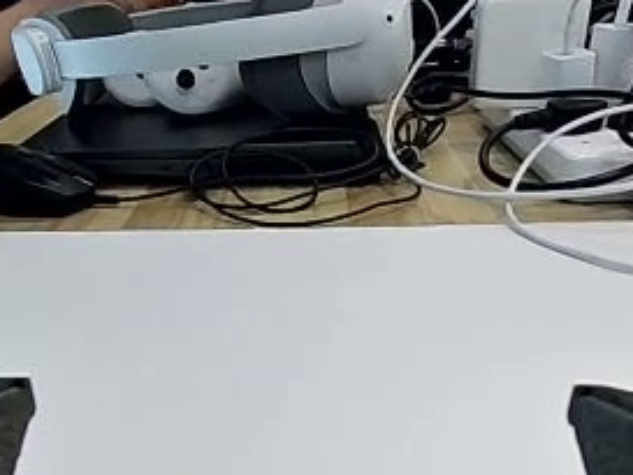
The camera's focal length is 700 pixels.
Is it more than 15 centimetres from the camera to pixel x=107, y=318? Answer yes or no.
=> Yes.
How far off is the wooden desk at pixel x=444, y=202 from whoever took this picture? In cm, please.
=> 48.0 centimetres.
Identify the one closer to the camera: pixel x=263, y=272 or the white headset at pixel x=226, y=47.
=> Pixel x=263, y=272.
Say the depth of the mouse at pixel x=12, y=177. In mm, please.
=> 481 millimetres.
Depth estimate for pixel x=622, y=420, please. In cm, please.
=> 8.3 centimetres.
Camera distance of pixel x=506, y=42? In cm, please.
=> 55.4 centimetres.
